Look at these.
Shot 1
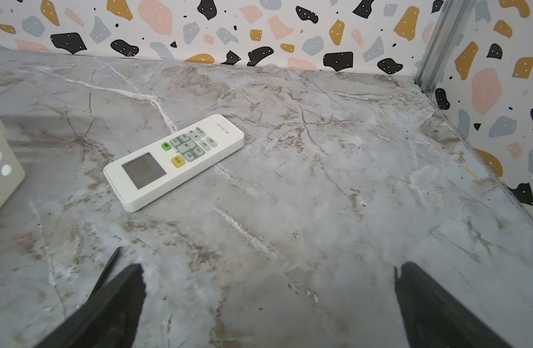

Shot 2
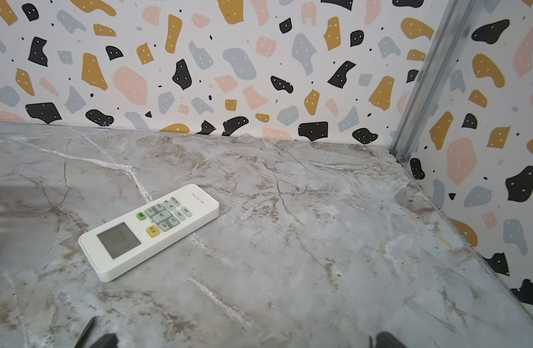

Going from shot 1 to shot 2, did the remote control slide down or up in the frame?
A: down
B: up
A
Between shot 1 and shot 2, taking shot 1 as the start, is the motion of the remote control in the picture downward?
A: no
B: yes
B
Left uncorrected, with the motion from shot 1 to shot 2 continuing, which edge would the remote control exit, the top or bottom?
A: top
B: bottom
B
